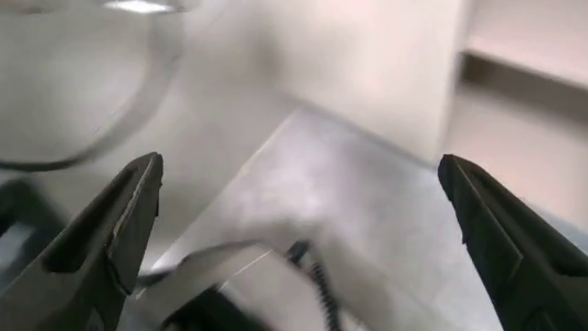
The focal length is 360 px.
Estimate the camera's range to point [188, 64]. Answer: 0.695 m
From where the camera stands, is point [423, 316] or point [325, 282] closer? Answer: point [423, 316]
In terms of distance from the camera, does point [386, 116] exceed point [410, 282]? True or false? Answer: false
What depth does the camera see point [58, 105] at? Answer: 0.588 m
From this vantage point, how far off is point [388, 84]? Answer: 0.580 m
